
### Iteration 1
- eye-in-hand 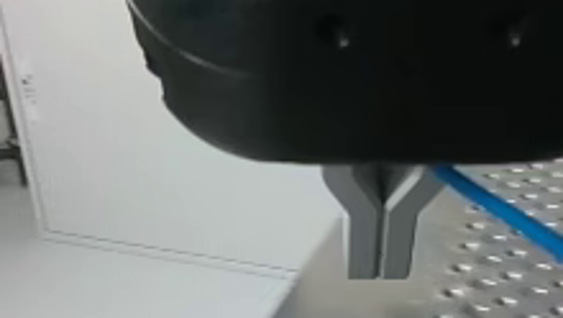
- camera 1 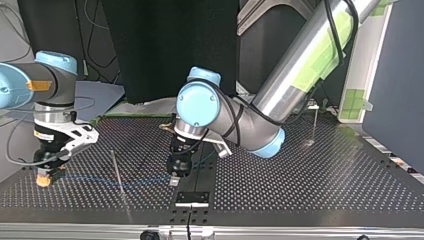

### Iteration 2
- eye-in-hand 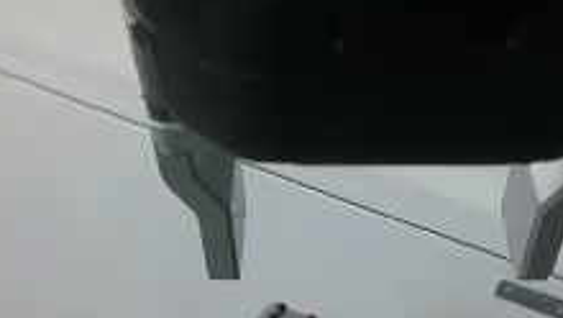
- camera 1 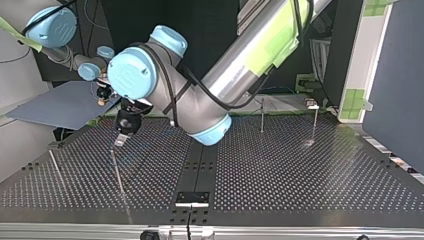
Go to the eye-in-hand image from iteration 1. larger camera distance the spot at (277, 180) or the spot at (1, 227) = the spot at (1, 227)
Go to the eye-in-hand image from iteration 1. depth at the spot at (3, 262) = 1.7 m
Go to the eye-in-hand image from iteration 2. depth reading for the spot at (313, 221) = 1.2 m
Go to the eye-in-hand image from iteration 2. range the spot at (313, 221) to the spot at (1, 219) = 0.5 m
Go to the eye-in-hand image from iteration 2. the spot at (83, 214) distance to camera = 1.3 m
